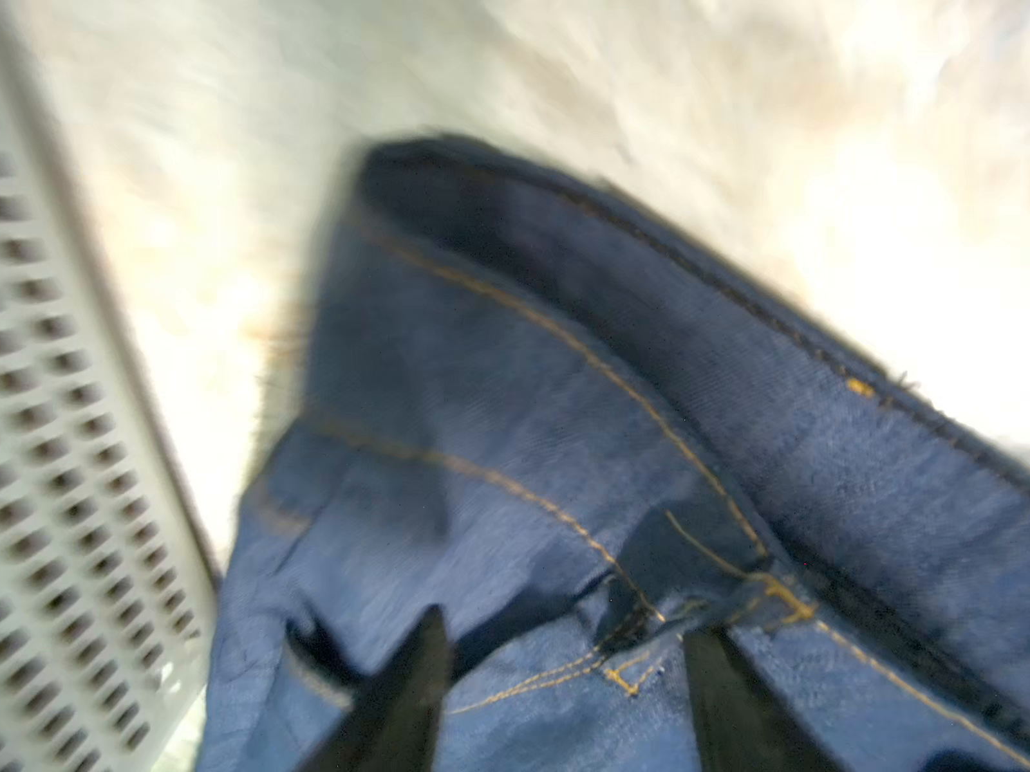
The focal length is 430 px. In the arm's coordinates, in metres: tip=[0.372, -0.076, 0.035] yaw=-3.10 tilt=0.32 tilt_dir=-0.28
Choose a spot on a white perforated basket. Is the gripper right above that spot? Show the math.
White perforated basket: at (72, 601)
Spot straight below the gripper: (582, 556)
Offset right in the image ~ -0.154 m
Offset up in the image ~ -0.027 m
Image right, in the arm's axes = (cos(yaw), sin(yaw)) = (cos(-3.10), sin(-3.10)) = (-0.999, -0.042)
Image up, in the arm's axes = (-sin(yaw), cos(yaw)) = (0.042, -0.999)
Move = offset right * image right + offset up * image up = -0.154 * (-0.999, -0.042) + (-0.027) * (0.042, -0.999) = (0.153, 0.033) m
New position = tip + move = (0.372, -0.076) + (0.153, 0.033) = (0.525, -0.043) m
Length of the move = sqrt(0.153**2 + 0.033**2) = 0.157 m
Lined up (within 0.02 m)? 0.157 >= 0.02, so no
